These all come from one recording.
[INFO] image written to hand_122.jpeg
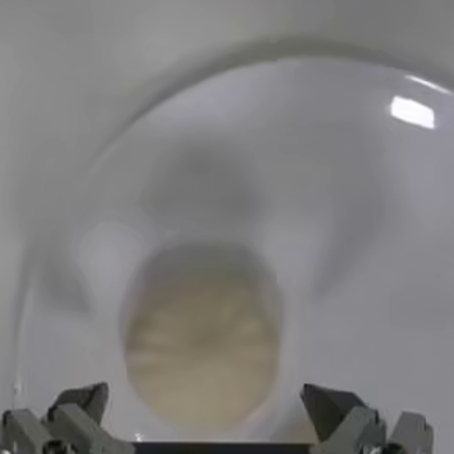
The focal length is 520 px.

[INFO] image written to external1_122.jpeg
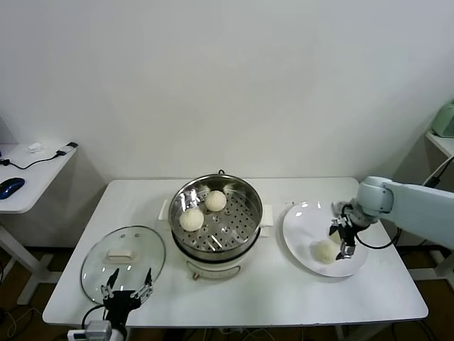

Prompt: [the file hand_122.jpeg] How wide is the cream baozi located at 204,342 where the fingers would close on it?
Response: That'd be about 3 inches.

